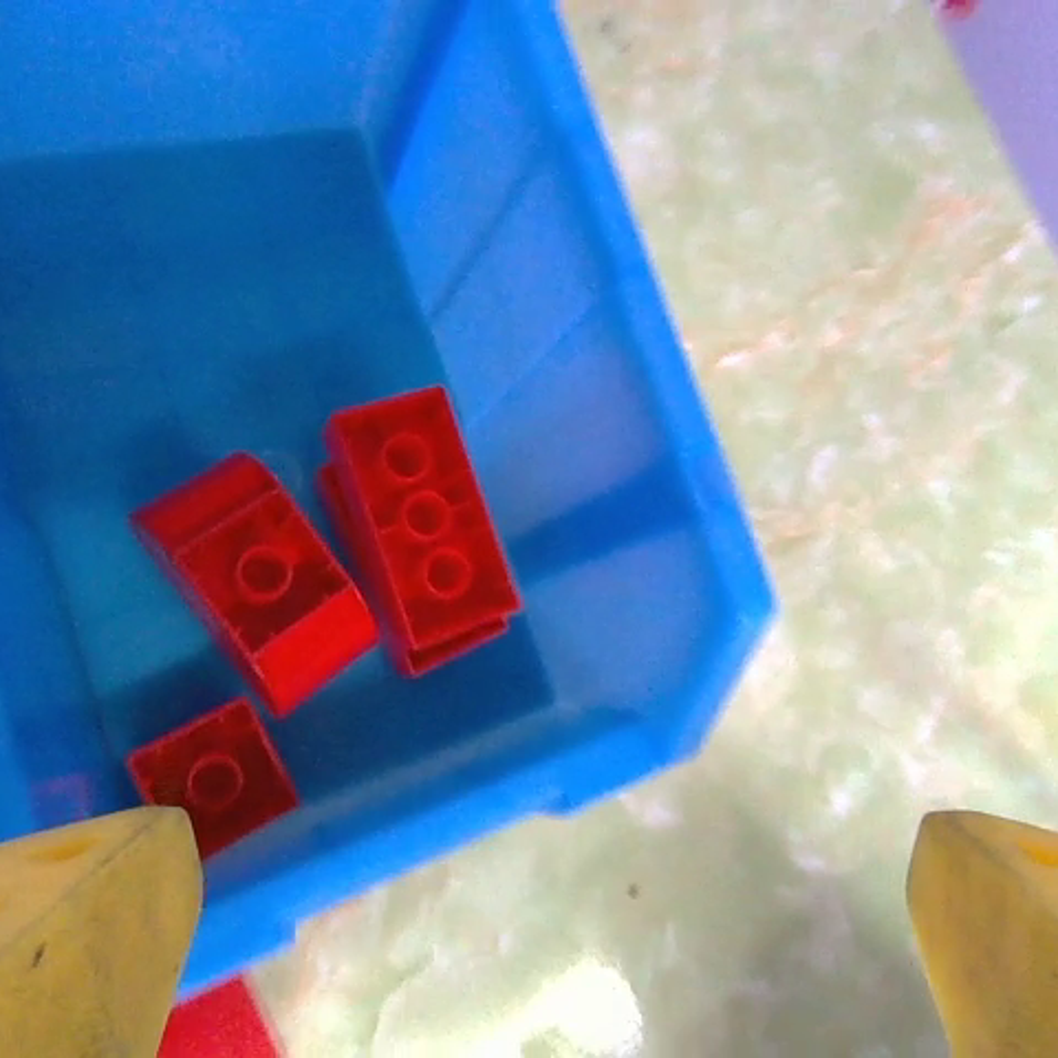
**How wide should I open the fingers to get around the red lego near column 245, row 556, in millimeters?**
34 mm

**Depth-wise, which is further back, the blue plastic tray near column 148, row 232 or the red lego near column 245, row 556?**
The blue plastic tray

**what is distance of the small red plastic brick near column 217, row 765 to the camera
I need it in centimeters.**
22.1 cm

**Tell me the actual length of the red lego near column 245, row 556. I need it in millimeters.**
61 mm

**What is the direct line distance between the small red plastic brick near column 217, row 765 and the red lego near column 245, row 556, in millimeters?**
56 mm

